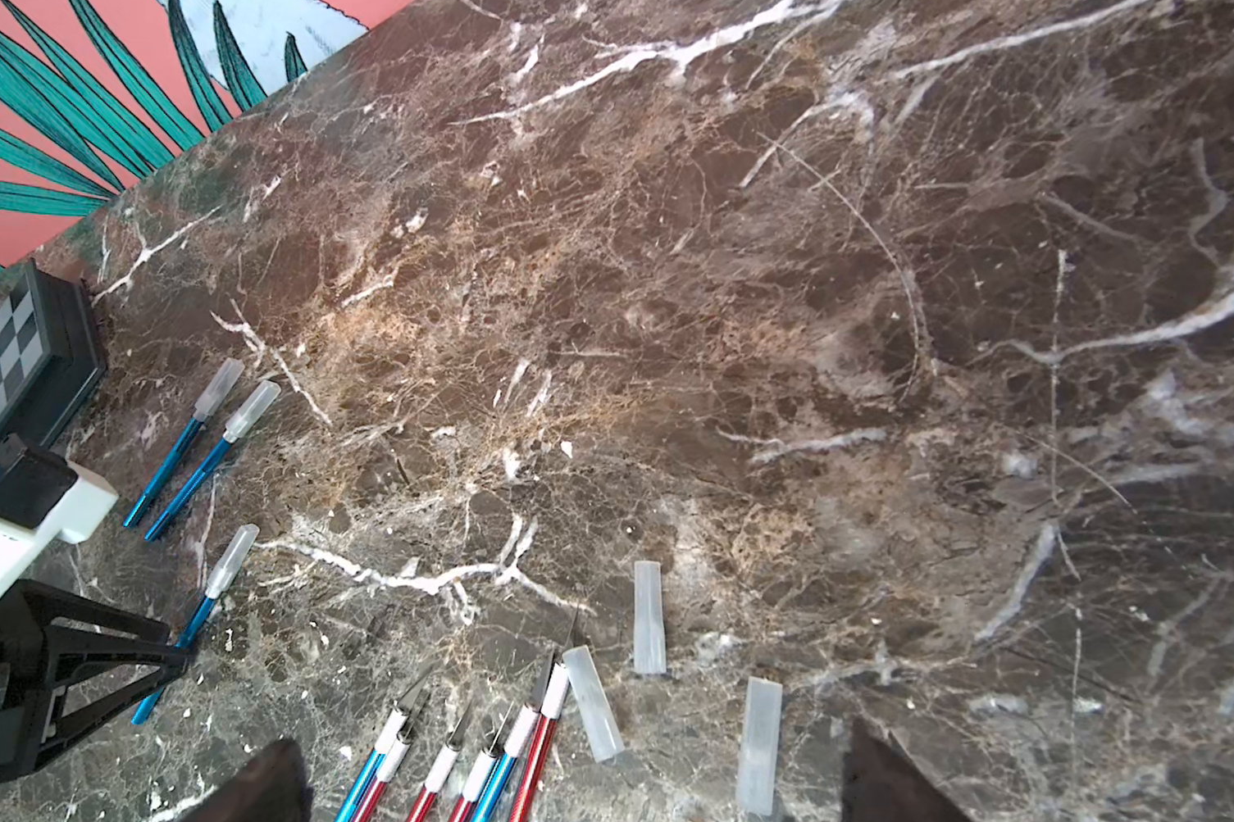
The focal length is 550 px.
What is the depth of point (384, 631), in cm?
28.5
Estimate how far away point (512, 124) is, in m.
0.319
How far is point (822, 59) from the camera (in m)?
0.244
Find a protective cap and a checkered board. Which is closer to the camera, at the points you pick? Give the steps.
Protective cap: pixel (229, 564), depth ≈ 34.2 cm
Checkered board: pixel (11, 351), depth ≈ 46.9 cm
Depths: 34.2 < 46.9
Closer: protective cap
